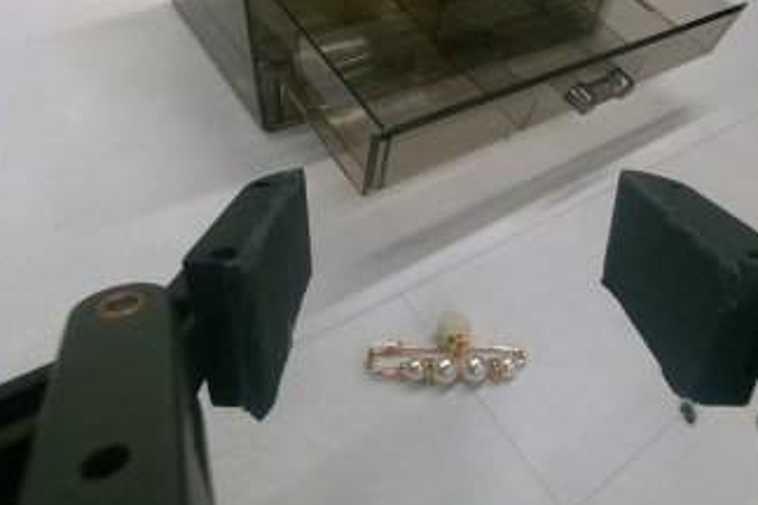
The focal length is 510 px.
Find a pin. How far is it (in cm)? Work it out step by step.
Location: (450, 358)
Edges: (370, 347), (513, 347)
Size in the image = 513 - 370 = 143 px
True size ≈ 5.1 cm
Distance = focal length × true size / size in the image = 510 × 5.1 / 143 = 18.2 cm
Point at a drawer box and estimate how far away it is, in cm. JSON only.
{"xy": [422, 61], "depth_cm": 26.1}
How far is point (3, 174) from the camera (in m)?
0.199
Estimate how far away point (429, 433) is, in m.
0.162
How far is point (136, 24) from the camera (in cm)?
27.2
